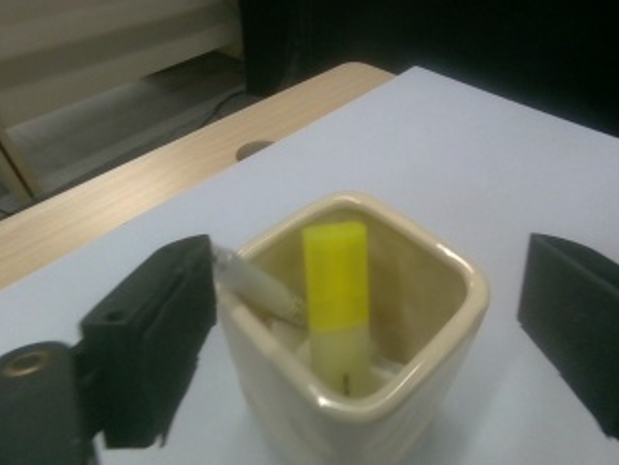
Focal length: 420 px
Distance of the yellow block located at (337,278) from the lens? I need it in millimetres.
The estimated depth of the yellow block located at (337,278) from the camera is 149 millimetres.
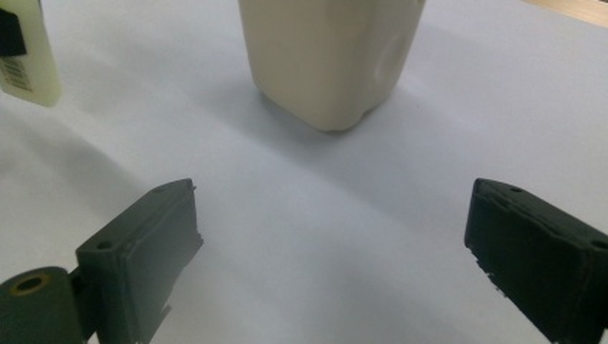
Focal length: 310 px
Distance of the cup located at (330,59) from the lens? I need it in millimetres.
The estimated depth of the cup located at (330,59) from the camera is 146 millimetres.
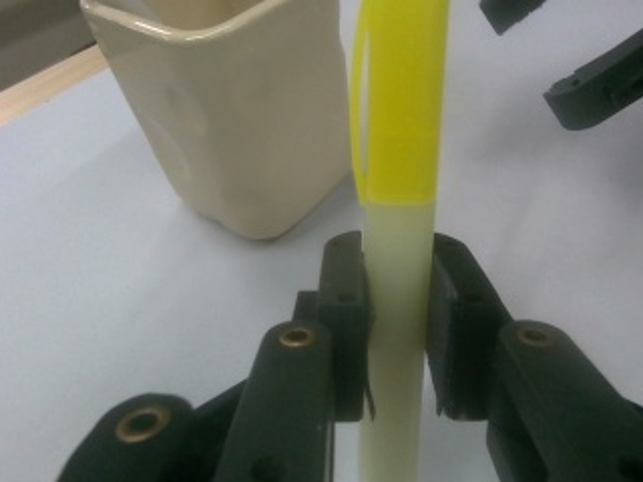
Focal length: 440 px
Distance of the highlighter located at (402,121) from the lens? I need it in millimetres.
The estimated depth of the highlighter located at (402,121) from the camera is 76 millimetres.
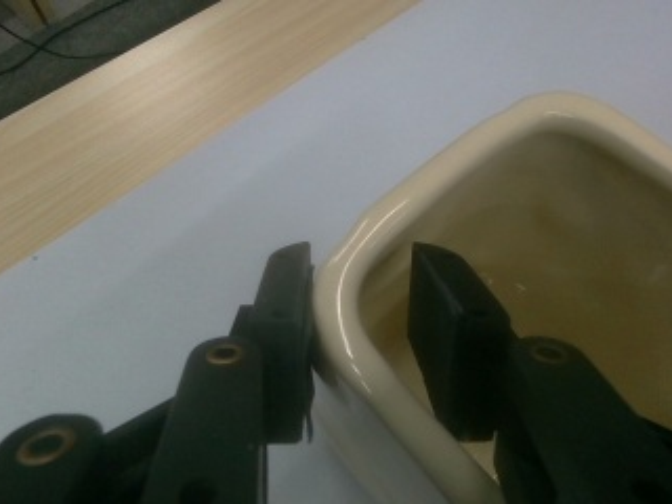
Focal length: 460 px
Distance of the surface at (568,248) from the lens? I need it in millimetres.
The estimated depth of the surface at (568,248) from the camera is 111 millimetres.
